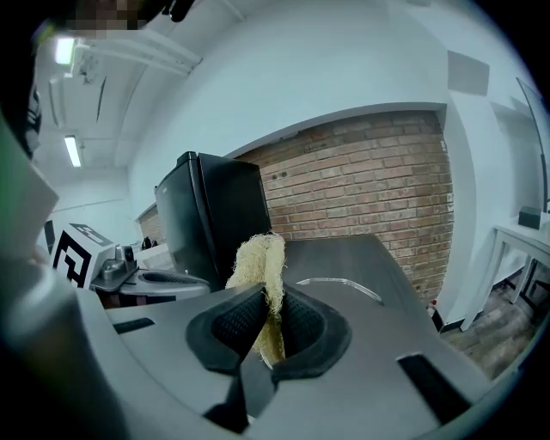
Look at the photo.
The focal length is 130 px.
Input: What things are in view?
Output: Gripper, fibrous yellow item, grey table, black cabinet-like box, brick wall, ceiling lights, white table
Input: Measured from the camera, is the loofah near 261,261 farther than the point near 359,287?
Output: nope
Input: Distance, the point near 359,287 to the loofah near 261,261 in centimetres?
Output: Looks like 35.9 centimeters.
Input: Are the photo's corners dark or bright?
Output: Mostly dark
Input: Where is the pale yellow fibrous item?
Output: It is between the black gripper fingers.
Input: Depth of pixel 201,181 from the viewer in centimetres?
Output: 35.7 centimeters.
